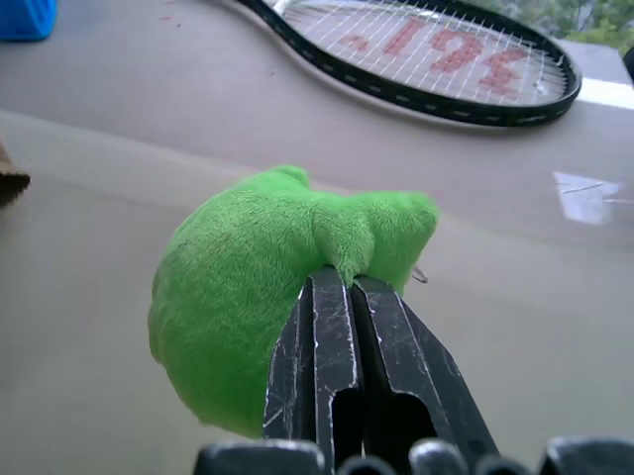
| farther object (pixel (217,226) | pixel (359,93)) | pixel (359,93) |
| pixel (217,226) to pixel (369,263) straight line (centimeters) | 4.8 |
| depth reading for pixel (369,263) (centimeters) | 10.8 |
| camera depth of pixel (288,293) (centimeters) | 10.7 |
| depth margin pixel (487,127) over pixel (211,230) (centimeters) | 24.2 |
